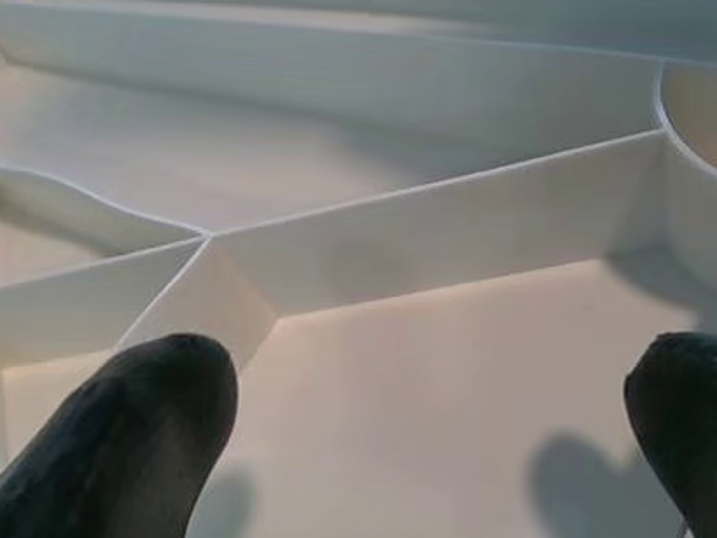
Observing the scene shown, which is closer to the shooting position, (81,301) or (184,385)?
(184,385)

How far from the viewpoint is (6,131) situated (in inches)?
11.38

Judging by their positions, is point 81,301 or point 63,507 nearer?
point 63,507

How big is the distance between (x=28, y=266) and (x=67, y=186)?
30mm

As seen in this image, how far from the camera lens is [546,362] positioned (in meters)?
0.146

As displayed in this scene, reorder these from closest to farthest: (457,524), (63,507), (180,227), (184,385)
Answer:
(63,507) < (184,385) < (457,524) < (180,227)

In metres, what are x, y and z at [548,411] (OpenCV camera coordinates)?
(0.037, 0.028, 0.135)

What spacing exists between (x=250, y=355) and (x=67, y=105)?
0.162 m

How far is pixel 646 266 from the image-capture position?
0.150 metres

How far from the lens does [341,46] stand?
20.6 cm

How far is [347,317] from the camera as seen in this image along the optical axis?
174 millimetres

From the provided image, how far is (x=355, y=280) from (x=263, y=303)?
0.025m

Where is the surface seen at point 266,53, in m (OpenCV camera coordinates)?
(-0.028, -0.067, 0.226)

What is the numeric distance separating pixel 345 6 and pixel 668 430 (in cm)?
18.3

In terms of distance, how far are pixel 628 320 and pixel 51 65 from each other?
263 mm

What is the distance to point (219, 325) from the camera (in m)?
0.171

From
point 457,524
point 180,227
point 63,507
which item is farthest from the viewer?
point 180,227

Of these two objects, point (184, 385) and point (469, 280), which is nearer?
point (184, 385)

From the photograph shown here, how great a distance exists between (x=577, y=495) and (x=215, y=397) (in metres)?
0.069

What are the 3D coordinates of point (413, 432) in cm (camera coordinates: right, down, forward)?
(1.2, 3.5, 14.9)

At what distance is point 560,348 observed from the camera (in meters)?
0.147

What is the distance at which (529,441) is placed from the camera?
136 mm

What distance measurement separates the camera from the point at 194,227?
18.3 centimetres
